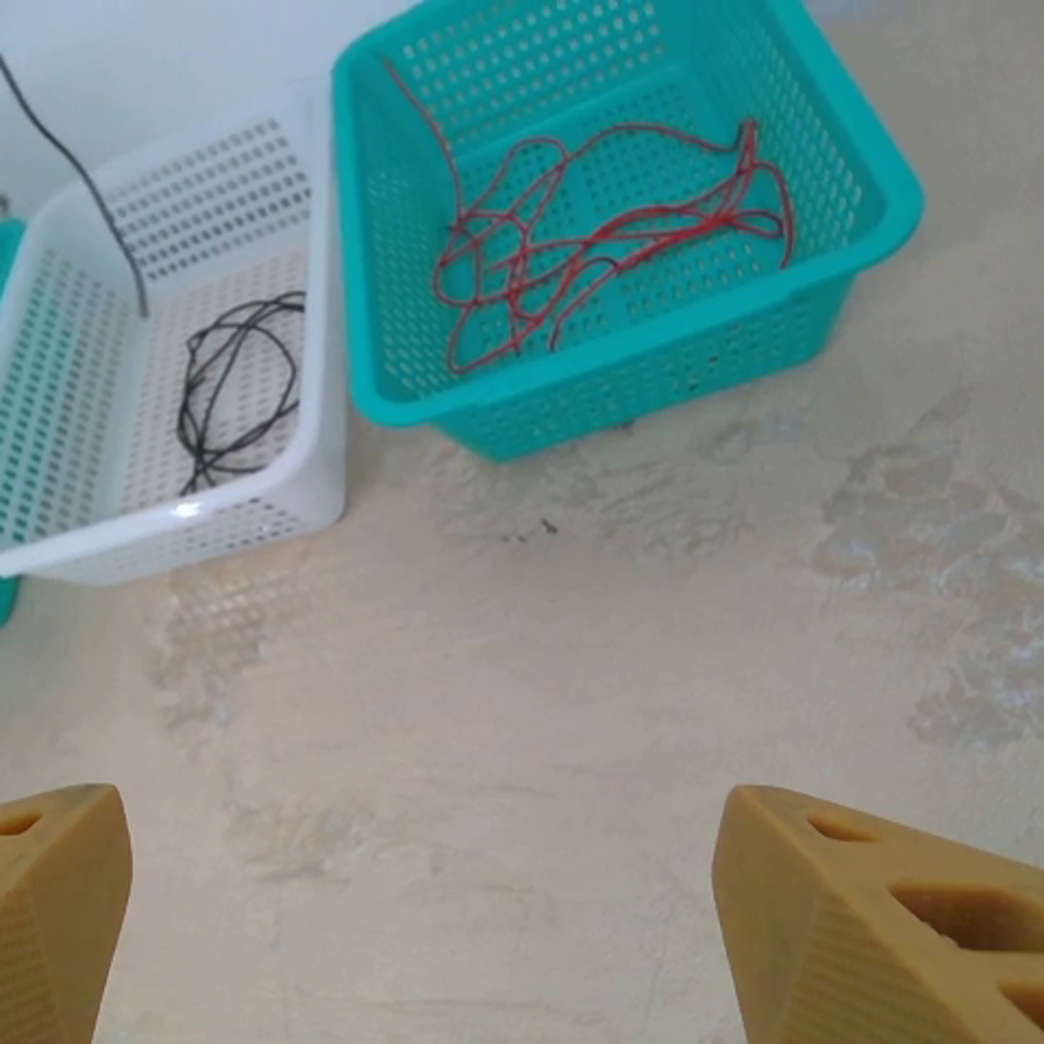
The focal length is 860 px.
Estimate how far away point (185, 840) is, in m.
0.466
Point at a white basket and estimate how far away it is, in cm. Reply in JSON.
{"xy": [70, 466], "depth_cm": 60.3}
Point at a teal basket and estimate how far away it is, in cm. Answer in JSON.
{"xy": [705, 320], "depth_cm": 36.2}
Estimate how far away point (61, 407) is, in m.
0.615
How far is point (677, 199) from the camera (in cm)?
53.7
